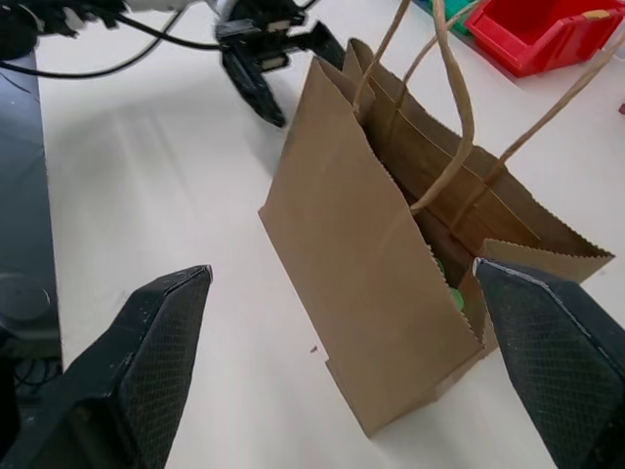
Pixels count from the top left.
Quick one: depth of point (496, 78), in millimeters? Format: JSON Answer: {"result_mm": 528}
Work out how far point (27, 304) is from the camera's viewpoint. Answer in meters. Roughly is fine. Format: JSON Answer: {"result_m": 0.38}
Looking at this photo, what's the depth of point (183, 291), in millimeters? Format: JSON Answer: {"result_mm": 82}
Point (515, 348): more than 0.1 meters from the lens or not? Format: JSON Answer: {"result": false}
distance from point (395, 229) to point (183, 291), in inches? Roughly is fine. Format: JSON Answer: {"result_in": 5}
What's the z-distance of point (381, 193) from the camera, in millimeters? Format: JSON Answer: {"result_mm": 193}
